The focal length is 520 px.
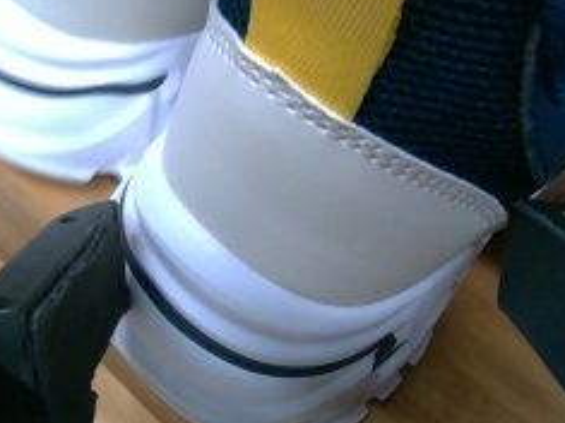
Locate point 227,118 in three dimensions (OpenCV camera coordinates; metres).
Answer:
(-0.009, -0.016, 0.087)

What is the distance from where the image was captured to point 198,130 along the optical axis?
0.308 feet

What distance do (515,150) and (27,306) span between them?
0.075 meters

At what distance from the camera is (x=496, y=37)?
70 millimetres

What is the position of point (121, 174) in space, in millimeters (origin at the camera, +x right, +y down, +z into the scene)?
(-44, -10, 141)

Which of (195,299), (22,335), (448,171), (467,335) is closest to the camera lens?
(22,335)

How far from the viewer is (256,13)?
3.08 inches

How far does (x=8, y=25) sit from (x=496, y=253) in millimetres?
151

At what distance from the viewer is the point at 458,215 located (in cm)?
9.0

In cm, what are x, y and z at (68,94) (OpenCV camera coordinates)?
(-5.3, -2.9, 12.7)

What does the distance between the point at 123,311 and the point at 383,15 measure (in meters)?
0.078

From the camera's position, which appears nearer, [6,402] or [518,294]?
[6,402]

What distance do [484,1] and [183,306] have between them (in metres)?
0.078

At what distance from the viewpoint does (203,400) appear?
0.392ft

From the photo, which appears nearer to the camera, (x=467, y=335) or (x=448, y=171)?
(x=448, y=171)

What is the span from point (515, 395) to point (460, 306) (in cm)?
2.6

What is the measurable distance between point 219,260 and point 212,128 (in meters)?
0.026

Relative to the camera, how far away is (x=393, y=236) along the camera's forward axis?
0.091 m

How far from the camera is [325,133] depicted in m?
0.080

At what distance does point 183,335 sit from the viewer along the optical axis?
0.112m

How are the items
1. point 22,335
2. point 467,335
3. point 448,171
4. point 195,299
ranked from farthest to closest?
point 467,335
point 195,299
point 448,171
point 22,335

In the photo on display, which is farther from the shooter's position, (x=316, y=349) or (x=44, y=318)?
(x=316, y=349)

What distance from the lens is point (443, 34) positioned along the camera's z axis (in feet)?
0.233
